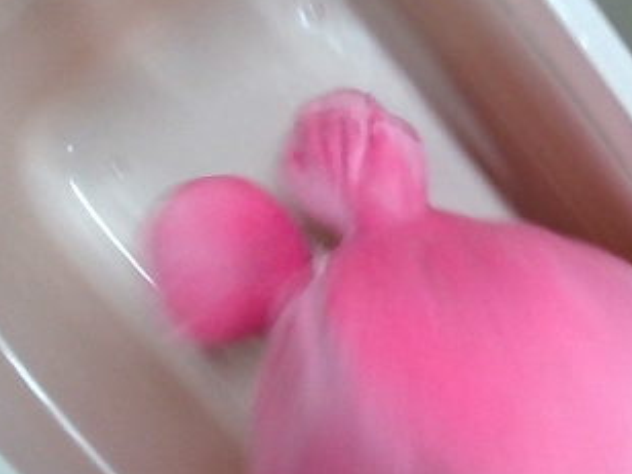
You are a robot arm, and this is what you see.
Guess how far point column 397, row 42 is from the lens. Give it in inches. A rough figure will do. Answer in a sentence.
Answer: The distance between the lens and point column 397, row 42 is 15 in.
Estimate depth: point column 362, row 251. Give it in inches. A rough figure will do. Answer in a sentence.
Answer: The estimated depth of point column 362, row 251 from the camera is 11 in.
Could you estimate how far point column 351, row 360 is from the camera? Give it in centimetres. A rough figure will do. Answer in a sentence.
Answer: Looking through the camera, point column 351, row 360 is about 25 cm away.
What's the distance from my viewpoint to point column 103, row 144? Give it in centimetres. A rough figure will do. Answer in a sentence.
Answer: From the viewpoint of this photo, point column 103, row 144 is 39 cm away.
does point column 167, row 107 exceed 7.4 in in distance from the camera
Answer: yes
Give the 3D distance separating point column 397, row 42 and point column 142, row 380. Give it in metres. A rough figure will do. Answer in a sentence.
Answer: As the crow flies, point column 397, row 42 to point column 142, row 380 is 0.20 m.
